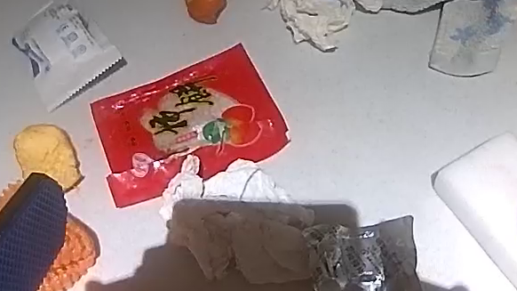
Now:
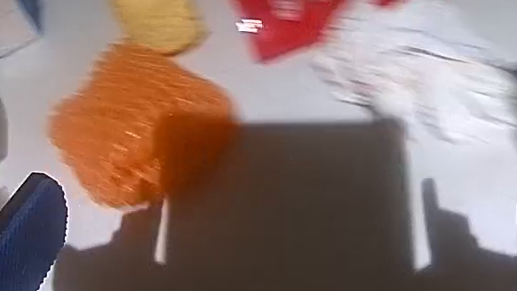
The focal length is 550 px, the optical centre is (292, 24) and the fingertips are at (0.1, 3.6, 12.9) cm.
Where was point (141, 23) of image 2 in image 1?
[35, 166]
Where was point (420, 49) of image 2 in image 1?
[229, 210]
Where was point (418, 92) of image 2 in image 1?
[223, 245]
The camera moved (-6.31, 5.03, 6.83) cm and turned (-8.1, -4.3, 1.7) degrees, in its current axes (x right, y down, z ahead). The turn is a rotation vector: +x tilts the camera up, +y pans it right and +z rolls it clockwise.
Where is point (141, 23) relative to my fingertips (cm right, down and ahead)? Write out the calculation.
Same point in image 1: (35, 166)
Lens distortion: too large to triangulate
Estimated depth ≈ 26.8 cm
Right of the camera ≈ -7.5 cm
Down from the camera ≈ -0.1 cm
From the fingertips = (right, down, depth) - fingertips = (-7.5, -0.1, 26.8) - (0.1, 3.6, 12.9) = (-7.6, -3.7, 13.9) cm
Is that point where the fingertips would close? no
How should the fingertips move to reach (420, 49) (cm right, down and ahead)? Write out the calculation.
Same point in image 1: (229, 210)
Lens distortion: small
Without the rotation = (229, 210) rotated by (8.1, 4.3, -1.7) degrees = (276, 127)
Disparity in x = 276 - 420 = -144 px
Pixels from centre = 276 - 292 = -16 px
Depth = (focal length * move right - pixels from centre * move ahead) / disparity = (550 * (-6.31) - (-16) * 6.83) / (-144) = (-3470.5 - (-109.28)) / (-144) = -3361.22 / (-144) = 23.3 cm
Right of the camera ≈ 5.6 cm
Down from the camera ≈ 1.1 cm
From the fingertips = (right, down, depth) - fingertips = (5.6, 1.1, 23.3) - (0.1, 3.6, 12.9) = (5.5, -2.5, 10.4) cm
Is that point where the fingertips would close? no
